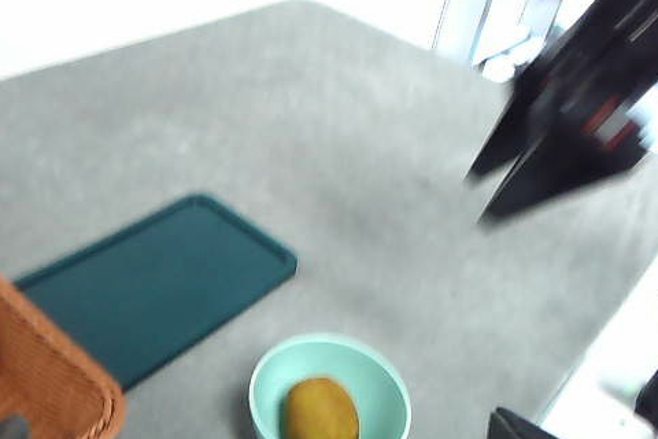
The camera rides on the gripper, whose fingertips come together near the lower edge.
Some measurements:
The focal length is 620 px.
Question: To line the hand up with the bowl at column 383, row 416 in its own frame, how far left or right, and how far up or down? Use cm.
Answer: right by 9.3 centimeters and down by 19.7 centimeters

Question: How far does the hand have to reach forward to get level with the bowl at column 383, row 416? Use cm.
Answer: 31.1 centimeters

